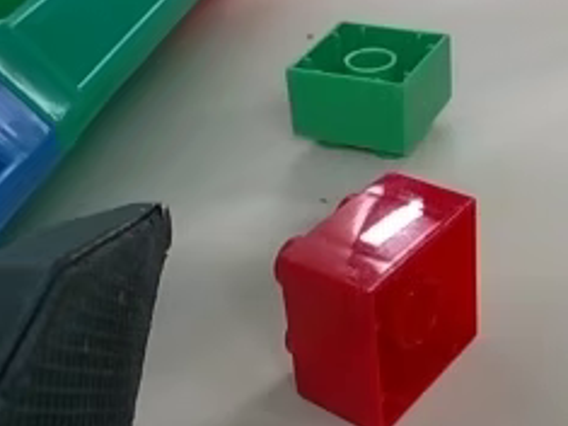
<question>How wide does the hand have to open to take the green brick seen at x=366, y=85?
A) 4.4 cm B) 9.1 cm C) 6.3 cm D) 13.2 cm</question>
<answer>A</answer>
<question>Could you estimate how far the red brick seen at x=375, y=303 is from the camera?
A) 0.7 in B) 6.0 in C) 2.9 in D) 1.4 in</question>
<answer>B</answer>
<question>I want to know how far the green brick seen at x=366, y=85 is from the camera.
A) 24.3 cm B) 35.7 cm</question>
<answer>A</answer>
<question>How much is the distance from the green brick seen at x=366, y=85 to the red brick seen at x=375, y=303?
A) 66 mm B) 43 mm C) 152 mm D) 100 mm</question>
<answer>D</answer>
